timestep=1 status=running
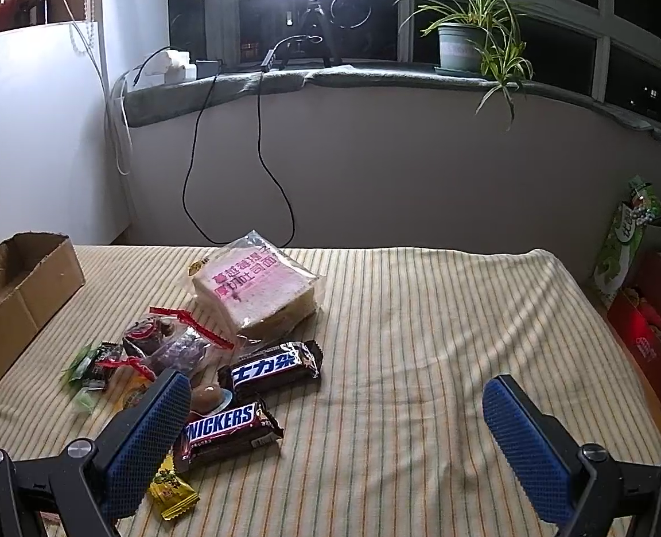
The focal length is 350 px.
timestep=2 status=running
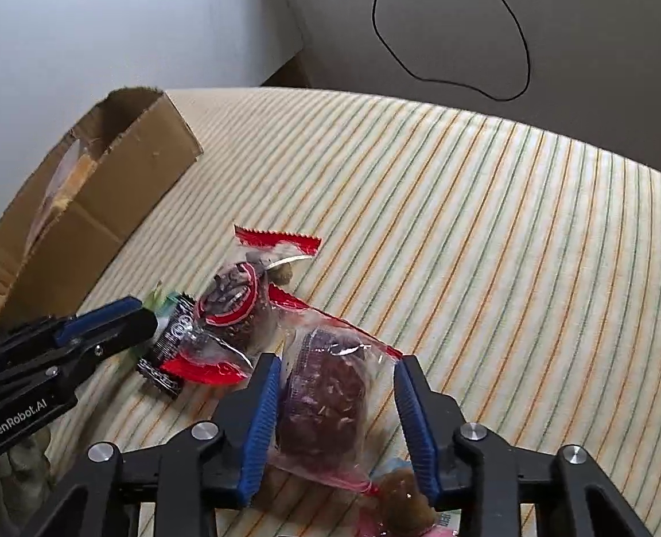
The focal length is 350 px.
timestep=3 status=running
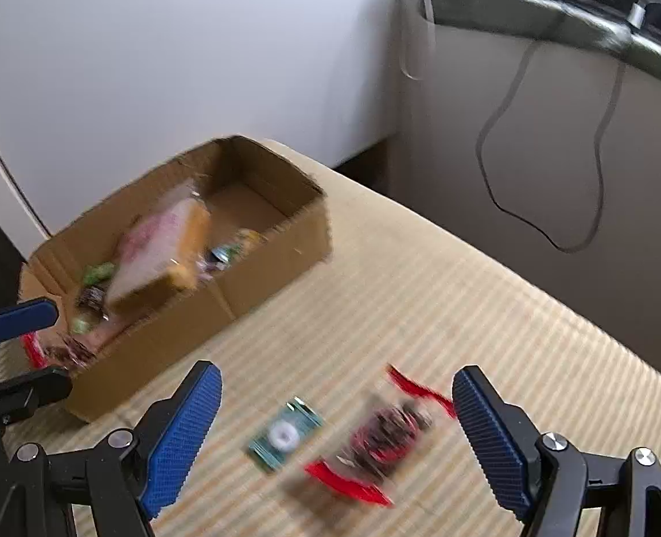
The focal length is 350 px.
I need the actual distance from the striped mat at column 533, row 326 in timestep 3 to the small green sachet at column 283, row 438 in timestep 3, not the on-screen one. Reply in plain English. The distance is about 7.6 in.
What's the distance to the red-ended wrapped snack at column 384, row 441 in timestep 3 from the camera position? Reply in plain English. 6.7 in from the camera.
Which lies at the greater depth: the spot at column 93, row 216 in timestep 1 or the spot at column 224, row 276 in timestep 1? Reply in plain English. the spot at column 93, row 216 in timestep 1
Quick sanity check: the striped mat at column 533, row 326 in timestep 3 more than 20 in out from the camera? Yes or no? no
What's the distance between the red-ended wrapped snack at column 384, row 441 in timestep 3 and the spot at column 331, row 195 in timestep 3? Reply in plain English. Close to 9.6 in.
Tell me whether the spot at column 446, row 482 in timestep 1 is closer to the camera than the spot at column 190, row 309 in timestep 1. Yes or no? yes
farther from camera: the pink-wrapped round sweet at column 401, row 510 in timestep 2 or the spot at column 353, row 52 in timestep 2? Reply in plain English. Probably the spot at column 353, row 52 in timestep 2.
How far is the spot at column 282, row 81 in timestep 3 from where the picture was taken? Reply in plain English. The camera is 17.3 in from the spot at column 282, row 81 in timestep 3.
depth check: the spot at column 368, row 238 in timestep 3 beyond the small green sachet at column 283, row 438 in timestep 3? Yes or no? yes
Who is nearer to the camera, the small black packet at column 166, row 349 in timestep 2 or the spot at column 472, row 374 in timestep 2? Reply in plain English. the spot at column 472, row 374 in timestep 2
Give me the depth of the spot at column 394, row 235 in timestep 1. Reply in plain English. Depth: 28.7 in.
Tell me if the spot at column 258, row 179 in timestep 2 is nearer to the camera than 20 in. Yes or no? yes
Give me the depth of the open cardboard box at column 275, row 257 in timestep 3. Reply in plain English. About 9.6 in from the camera.
